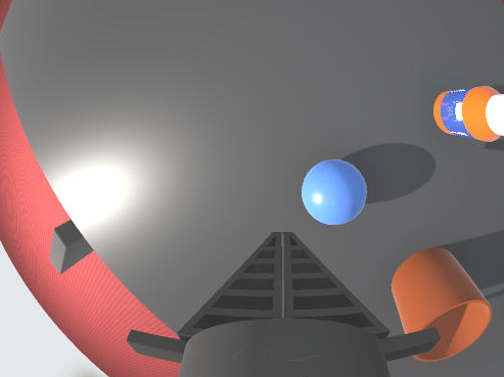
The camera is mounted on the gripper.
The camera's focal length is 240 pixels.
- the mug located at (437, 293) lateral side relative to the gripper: Right.
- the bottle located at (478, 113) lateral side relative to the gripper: Right.
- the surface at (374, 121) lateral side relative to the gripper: Right.
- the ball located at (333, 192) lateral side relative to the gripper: Right.
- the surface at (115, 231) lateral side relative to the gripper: Left.
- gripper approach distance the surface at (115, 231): 5.5 in.
